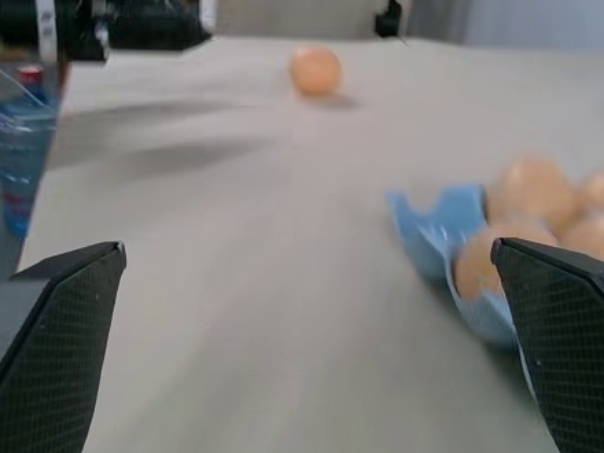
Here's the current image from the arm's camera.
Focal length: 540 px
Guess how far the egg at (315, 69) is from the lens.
48 cm
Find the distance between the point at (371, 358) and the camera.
21 cm
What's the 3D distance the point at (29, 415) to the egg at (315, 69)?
45 cm
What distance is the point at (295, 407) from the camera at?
19 cm
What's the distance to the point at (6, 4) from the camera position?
31 cm
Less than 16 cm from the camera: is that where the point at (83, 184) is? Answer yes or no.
no
